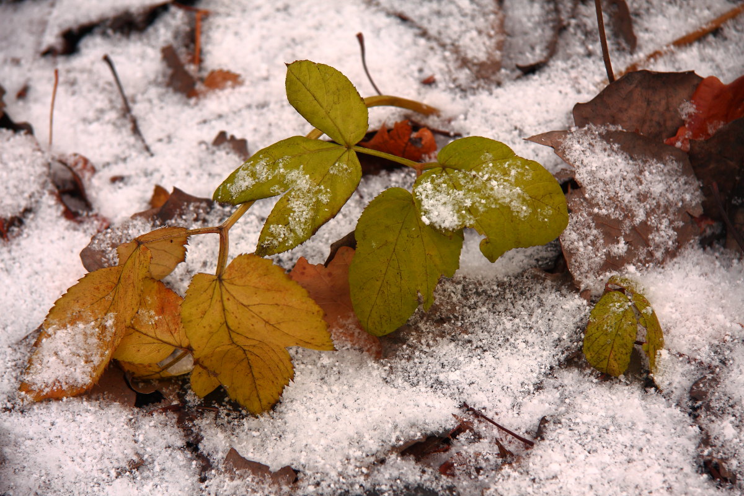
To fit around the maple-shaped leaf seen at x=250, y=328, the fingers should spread 6 cm.
